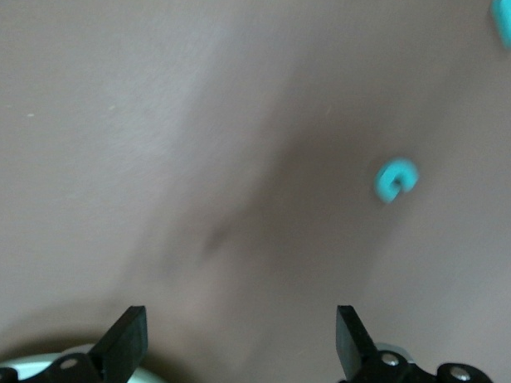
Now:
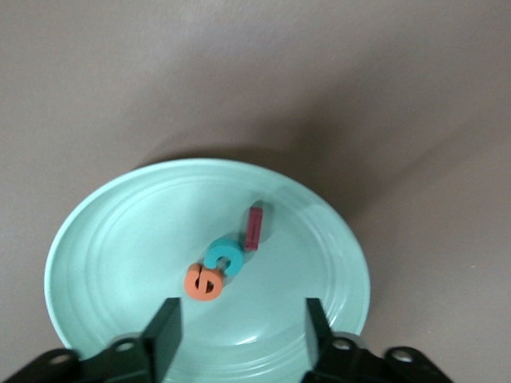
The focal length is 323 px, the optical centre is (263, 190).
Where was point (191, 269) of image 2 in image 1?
out of view
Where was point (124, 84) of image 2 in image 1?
out of view
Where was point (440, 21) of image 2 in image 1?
[145, 201]
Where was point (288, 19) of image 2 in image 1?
[32, 241]
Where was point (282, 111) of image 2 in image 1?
[62, 299]
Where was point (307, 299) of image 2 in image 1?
on the gripper
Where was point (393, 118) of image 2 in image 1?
[151, 275]
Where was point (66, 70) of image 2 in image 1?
out of view
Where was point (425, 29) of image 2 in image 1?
[137, 210]
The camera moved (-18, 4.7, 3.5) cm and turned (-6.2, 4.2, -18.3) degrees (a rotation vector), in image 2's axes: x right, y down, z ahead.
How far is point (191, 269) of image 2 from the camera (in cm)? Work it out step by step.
Match in image 1: out of view, so can't triangulate
Depth by eye ≈ 20.5 cm
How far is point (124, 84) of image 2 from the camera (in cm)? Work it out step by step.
Match in image 1: out of view, so can't triangulate
Depth by eye ≈ 17.2 cm
